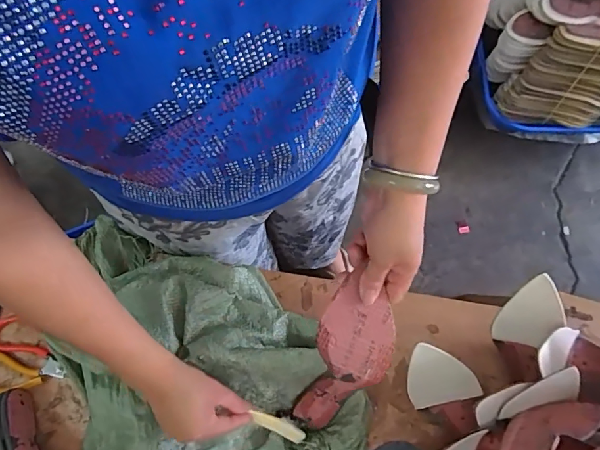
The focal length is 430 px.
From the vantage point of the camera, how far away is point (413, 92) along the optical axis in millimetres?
389

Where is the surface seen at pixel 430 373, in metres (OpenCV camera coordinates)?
(0.157, 0.182, 0.536)

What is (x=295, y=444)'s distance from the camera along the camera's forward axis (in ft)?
1.736

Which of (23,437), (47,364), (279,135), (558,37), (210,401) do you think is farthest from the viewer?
(558,37)

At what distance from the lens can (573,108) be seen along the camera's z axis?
4.148 feet

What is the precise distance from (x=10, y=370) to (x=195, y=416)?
338 millimetres

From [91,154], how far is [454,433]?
541 mm

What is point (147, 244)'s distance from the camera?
62.4 centimetres

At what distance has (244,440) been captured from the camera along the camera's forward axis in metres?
0.535

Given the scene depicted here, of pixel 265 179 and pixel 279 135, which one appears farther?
pixel 265 179

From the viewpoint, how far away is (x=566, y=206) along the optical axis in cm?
146.1

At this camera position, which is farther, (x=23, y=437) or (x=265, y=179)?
(x=23, y=437)

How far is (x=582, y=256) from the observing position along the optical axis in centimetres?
139.7

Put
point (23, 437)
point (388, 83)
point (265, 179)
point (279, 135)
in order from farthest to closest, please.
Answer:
point (23, 437) → point (388, 83) → point (265, 179) → point (279, 135)

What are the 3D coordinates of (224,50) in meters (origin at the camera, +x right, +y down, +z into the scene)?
(-0.037, -0.083, 0.204)

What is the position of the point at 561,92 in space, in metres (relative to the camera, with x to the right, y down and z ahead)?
(0.694, -0.352, 1.245)

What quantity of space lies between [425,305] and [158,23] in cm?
52.2

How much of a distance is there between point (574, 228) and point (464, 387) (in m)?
1.113

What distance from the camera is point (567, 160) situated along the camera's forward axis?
149.7cm

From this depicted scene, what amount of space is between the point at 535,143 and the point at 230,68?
1561 mm

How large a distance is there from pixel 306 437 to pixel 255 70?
466mm

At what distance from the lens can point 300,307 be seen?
1.999ft
